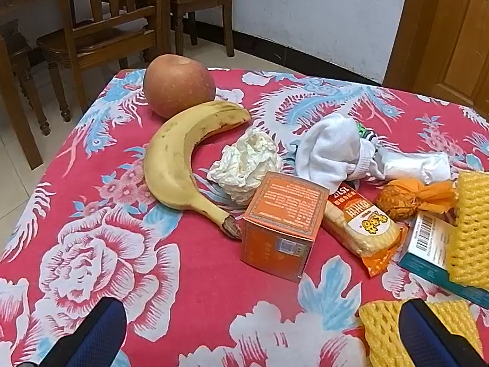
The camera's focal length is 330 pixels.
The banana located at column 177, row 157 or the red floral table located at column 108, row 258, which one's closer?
The red floral table.
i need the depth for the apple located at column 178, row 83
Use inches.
11.5 in.
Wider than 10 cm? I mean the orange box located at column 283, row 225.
No.
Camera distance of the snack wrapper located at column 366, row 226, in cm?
22.3 cm.
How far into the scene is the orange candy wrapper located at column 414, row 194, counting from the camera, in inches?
9.8 in.
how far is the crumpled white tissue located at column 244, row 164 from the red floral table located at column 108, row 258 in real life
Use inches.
4.7 in.
